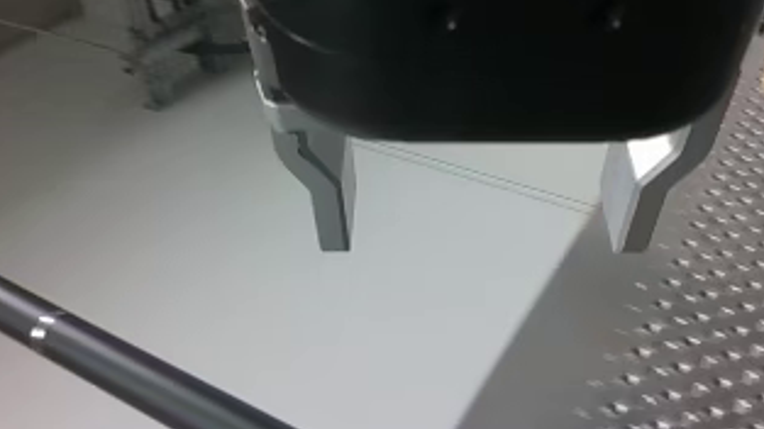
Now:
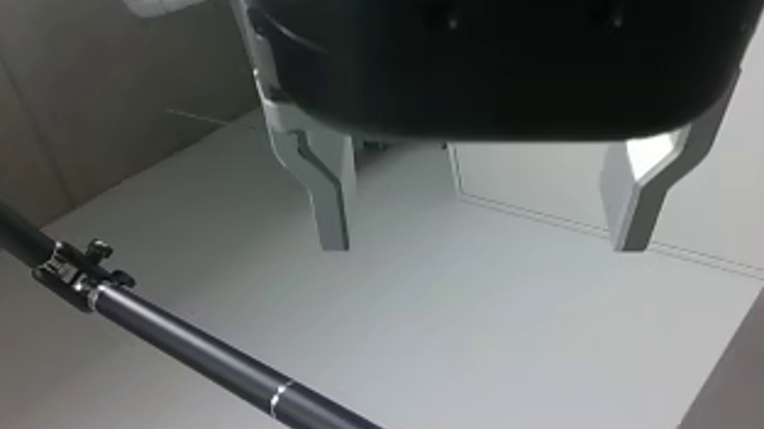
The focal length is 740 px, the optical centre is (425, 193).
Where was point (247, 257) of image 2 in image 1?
[55, 181]
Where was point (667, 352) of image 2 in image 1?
[495, 297]
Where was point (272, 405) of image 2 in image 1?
[34, 338]
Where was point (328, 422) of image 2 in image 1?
[99, 361]
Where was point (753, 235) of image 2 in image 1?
[583, 187]
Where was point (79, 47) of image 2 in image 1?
out of view
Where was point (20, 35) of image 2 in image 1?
out of view
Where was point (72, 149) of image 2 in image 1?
out of view
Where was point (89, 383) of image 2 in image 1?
out of view
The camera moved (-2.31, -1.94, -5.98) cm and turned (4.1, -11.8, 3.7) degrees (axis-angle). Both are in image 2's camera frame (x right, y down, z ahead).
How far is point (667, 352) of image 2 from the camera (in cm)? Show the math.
In image 1: (495, 297)
Lens distortion: small
Corrected for the turn = (495, 297) rotated by (-4.1, 11.8, -3.7) degrees = (665, 347)
Parallax in y = 347 - 352 = -5 px, too small to triangulate
Depth ≈ 143.1 cm
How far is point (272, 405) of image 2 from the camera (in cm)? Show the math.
In image 1: (34, 338)
Lens distortion: small
Corrected for the turn = (34, 338) rotated by (-4.1, 11.8, -3.7) degrees = (218, 399)
Parallax in x = 218 - 272 = -54 px
Pixels from centre = 218 - 425 = -207 px
Depth = (focal length × move right - pixels from centre × move ahead) / parallax = (740 × (-2.31) - (-207) × (-5.98)) / (-54) = (-1709.4 - 1237.86) / (-54) = -2947.26 / (-54) = 54.6 cm
